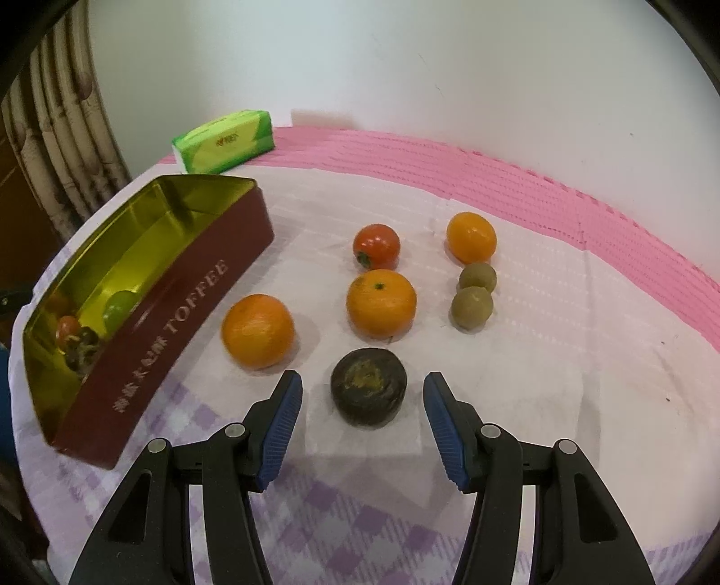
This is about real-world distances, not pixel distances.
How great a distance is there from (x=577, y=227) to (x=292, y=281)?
28.5cm

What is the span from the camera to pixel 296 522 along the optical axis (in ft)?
0.315

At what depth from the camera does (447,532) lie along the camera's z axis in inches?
3.59

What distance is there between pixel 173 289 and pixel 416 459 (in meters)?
0.158

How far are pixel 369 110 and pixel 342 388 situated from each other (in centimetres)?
38.8

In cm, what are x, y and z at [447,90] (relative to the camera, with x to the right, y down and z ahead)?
(11.0, -27.7, 26.6)

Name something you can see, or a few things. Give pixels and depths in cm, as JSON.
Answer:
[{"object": "dark brown fruit", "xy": [369, 403], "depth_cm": 11.3}, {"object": "green tissue box", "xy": [223, 141], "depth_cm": 27.7}, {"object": "tomato", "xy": [376, 245], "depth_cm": 16.9}, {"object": "gold-lined red toffee tin", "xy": [179, 324], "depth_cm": 14.3}]

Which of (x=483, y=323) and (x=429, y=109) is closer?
(x=483, y=323)

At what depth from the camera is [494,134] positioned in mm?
282

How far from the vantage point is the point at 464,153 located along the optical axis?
30.4 cm

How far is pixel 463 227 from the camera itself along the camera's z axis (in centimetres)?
17.3

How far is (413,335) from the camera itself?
0.508 ft

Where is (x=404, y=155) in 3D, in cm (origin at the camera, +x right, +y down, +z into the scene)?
(5.2, -18.5, 30.2)

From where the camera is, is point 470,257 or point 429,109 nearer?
point 470,257

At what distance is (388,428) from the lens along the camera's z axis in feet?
0.408

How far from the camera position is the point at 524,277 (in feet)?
0.588

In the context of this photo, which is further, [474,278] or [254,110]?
[254,110]

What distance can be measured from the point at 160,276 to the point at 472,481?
6.54 inches
